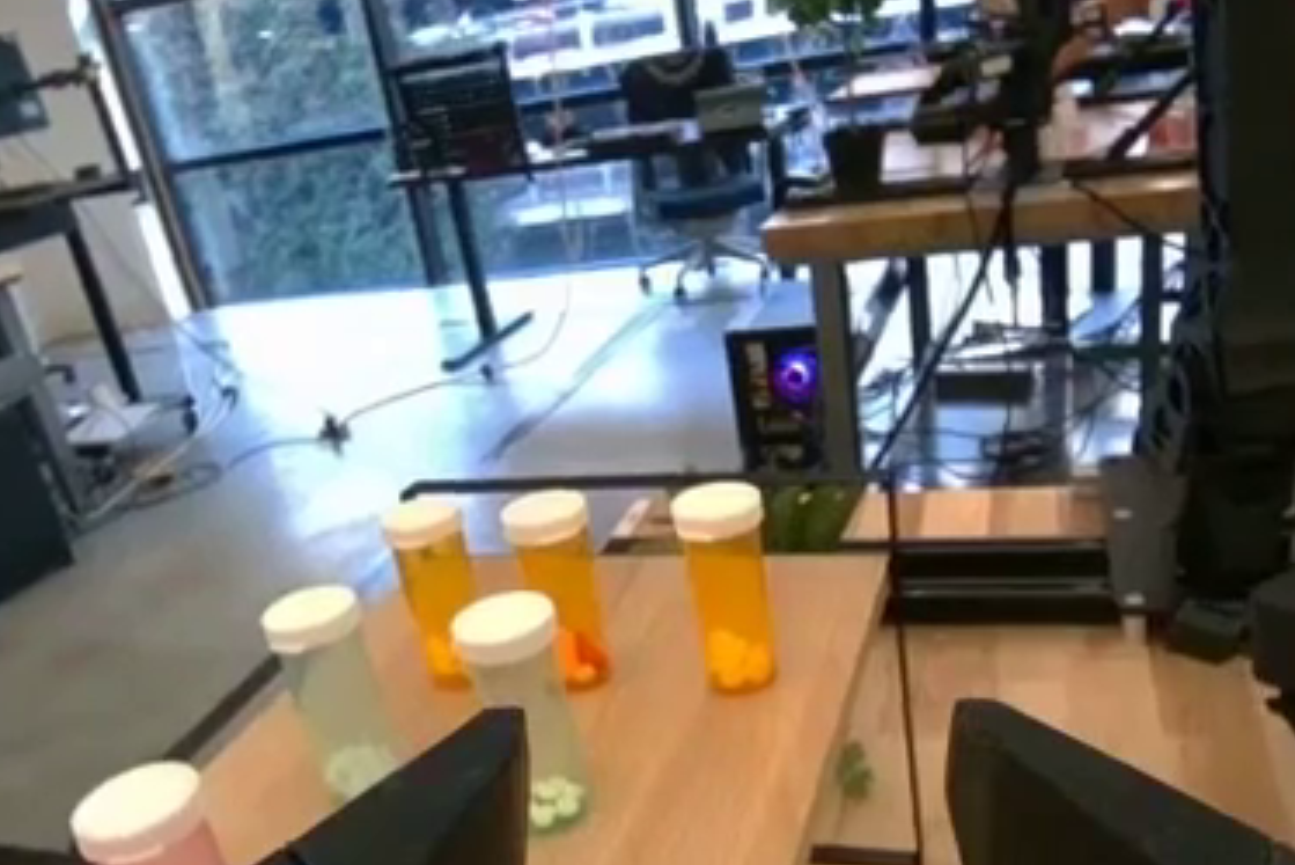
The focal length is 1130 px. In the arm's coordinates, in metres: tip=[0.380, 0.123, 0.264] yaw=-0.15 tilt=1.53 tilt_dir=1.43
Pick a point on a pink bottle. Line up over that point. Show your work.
Pink bottle: at (147, 842)
Where the gripper would land: below the image
Offset right in the image ~ -0.122 m
Offset up in the image ~ 0.095 m
Image right, in the arm's axes = (cos(yaw), sin(yaw)) = (cos(-0.15), sin(-0.15)) = (0.989, -0.149)
Image up, in the arm's axes = (-sin(yaw), cos(yaw)) = (0.149, 0.989)
Move = offset right * image right + offset up * image up = -0.122 * (0.989, -0.149) + 0.095 * (0.149, 0.989) = (-0.107, 0.112) m
New position = tip + move = (0.380, 0.123) + (-0.107, 0.112) = (0.273, 0.235) m
Length of the move = sqrt((-0.107)**2 + 0.112**2) = 0.155 m
Already lined up (within 0.02 m)? 0.155 >= 0.02, so no
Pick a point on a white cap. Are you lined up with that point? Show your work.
White cap: at (508, 623)
Where the gripper would land: below the image
Offset right in the image ~ -0.052 m
Offset up in the image ~ 0.160 m
Image right, in the arm's axes = (cos(yaw), sin(yaw)) = (cos(-0.15), sin(-0.15)) = (0.989, -0.149)
Image up, in the arm's axes = (-sin(yaw), cos(yaw)) = (0.149, 0.989)
Move = offset right * image right + offset up * image up = -0.052 * (0.989, -0.149) + 0.160 * (0.149, 0.989) = (-0.028, 0.166) m
New position = tip + move = (0.380, 0.123) + (-0.028, 0.166) = (0.352, 0.289) m
Length of the move = sqrt((-0.028)**2 + 0.166**2) = 0.168 m
Lined up (within 0.02 m)? 0.168 >= 0.02, so no
